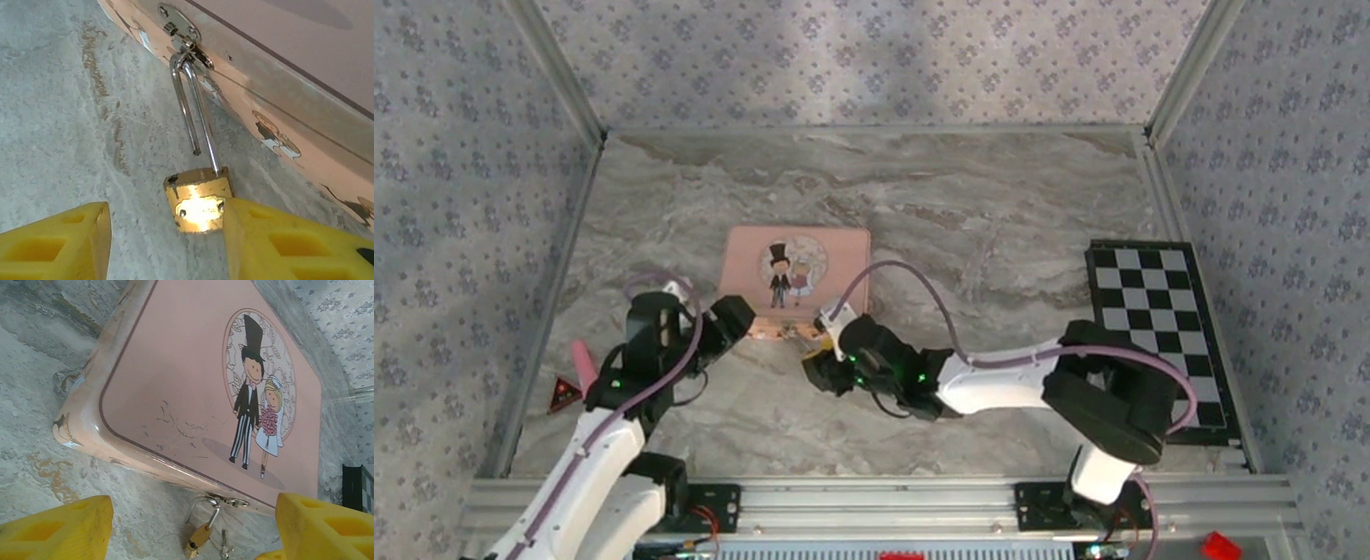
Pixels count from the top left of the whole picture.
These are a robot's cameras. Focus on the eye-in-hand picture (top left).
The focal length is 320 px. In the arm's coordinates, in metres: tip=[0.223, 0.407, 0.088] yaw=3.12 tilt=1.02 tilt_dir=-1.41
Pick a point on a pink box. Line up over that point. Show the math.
Pink box: at (327, 20)
Spot straight below the gripper: (208, 243)
Gap right in the image ≈ 0.053 m
Gap up in the image ≈ 0.046 m
Image right, in the arm's axes = (cos(yaw), sin(yaw)) = (cos(3.12), sin(3.12)) = (-1.000, 0.022)
Image up, in the arm's axes = (-sin(yaw), cos(yaw)) = (-0.022, -1.000)
Move = gap right × image right + gap up × image up = 0.053 × (-1.000, 0.022) + 0.046 × (-0.022, -1.000) = (-0.054, -0.045) m
Goal = tip + move = (0.223, 0.407) + (-0.054, -0.045) = (0.169, 0.362) m
Distance to move = √((-0.054)² + (-0.045)²) = 0.070 m
Lined up already (within 0.02 m)? 0.070 ≥ 0.02, so no
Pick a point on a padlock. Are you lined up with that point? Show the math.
Padlock: at (198, 201)
Spot straight below the gripper: (208, 243)
Gap right in the image ≈ 0.001 m
Gap up in the image ≈ 0.015 m
Image right, in the arm's axes = (cos(yaw), sin(yaw)) = (cos(3.12), sin(3.12)) = (-1.000, 0.022)
Image up, in the arm's axes = (-sin(yaw), cos(yaw)) = (-0.022, -1.000)
Move = gap right × image right + gap up × image up = 0.001 × (-1.000, 0.022) + 0.015 × (-0.022, -1.000) = (-0.001, -0.015) m
Goal = tip + move = (0.223, 0.407) + (-0.001, -0.015) = (0.222, 0.392) m
Distance to move = √((-0.001)² + (-0.015)²) = 0.015 m
Lined up (within 0.02 m)? 0.015 < 0.02, so yes
